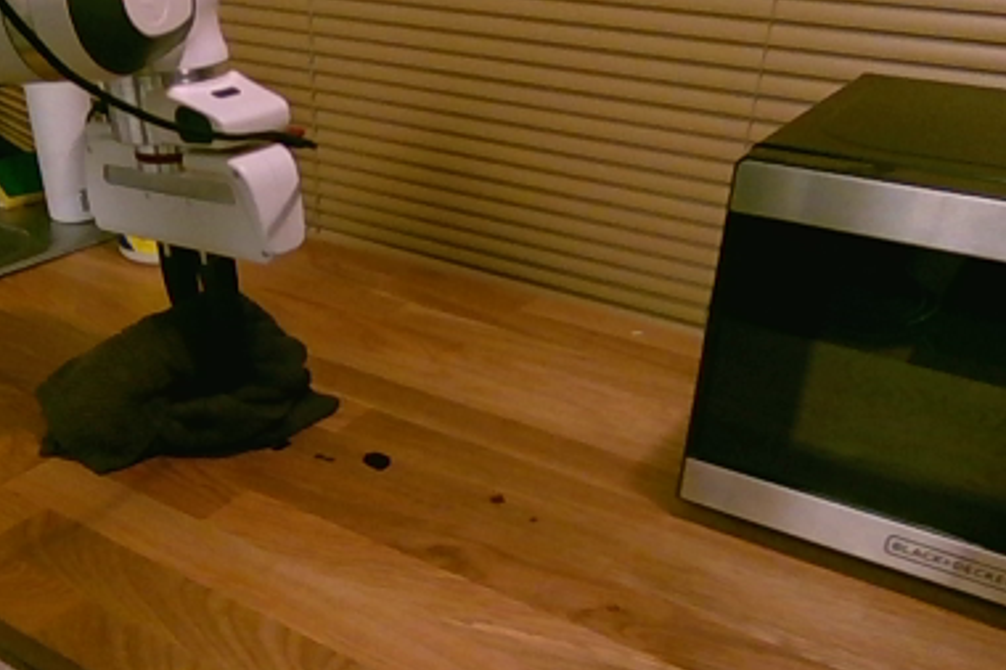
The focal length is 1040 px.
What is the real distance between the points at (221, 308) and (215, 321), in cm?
1.1
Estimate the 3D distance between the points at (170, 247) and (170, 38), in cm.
18.2
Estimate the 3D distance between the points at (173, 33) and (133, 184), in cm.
16.7
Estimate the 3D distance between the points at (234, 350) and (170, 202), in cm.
12.0
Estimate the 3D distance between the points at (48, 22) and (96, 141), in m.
0.195
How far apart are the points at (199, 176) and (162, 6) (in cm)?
12.5
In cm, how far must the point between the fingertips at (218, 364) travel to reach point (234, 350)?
2.1
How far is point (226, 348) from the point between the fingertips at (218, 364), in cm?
2.5
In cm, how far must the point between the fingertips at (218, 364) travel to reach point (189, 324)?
3.8
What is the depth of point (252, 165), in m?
0.664
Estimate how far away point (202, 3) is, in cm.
66.2
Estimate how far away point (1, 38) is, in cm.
59.0
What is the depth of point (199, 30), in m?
0.668
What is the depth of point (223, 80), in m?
0.688
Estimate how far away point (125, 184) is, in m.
0.763
